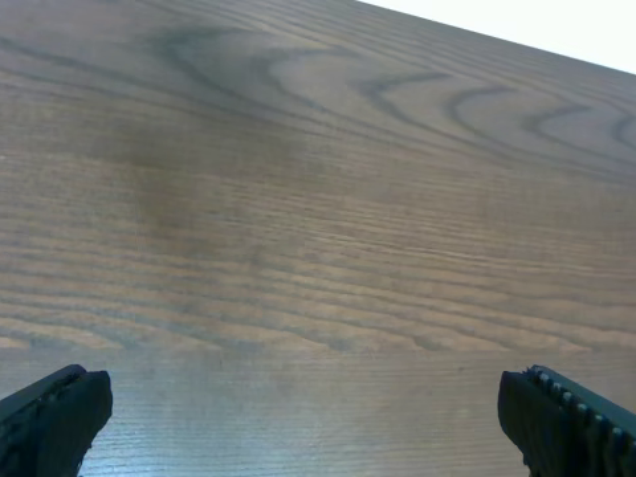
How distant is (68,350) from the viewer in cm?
29.8

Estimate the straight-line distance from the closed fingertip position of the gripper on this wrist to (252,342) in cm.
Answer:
25.5

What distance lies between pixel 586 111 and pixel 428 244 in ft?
0.96

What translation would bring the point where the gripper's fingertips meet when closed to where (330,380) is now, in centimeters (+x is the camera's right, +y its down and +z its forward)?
(1.3, 8.3, 25.9)

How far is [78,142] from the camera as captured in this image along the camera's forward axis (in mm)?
329

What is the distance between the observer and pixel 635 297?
485mm

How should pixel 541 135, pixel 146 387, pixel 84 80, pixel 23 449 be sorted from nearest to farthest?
pixel 23 449, pixel 146 387, pixel 84 80, pixel 541 135

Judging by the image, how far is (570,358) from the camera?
17.27 inches

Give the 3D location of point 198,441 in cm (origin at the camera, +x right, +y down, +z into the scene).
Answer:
(-8.8, 15.0, 31.3)

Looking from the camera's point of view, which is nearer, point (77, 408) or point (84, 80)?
point (77, 408)

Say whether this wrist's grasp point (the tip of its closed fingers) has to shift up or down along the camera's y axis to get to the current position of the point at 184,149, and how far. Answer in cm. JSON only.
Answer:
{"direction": "up", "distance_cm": 10.8}

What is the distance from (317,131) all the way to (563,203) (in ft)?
0.95

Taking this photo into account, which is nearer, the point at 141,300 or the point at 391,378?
the point at 141,300

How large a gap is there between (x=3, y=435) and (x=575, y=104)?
611 mm

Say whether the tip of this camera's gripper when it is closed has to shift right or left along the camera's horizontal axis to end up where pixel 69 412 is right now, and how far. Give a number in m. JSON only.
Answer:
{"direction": "left", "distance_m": 0.042}

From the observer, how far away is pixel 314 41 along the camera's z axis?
41.9 cm

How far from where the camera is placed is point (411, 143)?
0.43 m

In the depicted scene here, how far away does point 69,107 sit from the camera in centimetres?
33.2

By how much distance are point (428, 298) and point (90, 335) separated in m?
0.28

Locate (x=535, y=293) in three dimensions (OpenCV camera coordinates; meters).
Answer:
(0.222, 0.056, 0.442)

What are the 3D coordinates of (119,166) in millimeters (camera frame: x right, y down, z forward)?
(-156, -57, 335)

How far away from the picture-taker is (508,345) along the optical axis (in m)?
0.42

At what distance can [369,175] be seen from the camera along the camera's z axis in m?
0.41

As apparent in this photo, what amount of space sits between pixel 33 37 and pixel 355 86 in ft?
0.91

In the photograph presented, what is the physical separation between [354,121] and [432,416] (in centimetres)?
27.9

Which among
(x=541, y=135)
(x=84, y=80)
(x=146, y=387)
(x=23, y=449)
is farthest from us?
(x=541, y=135)

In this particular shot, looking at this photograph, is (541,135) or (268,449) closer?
(268,449)
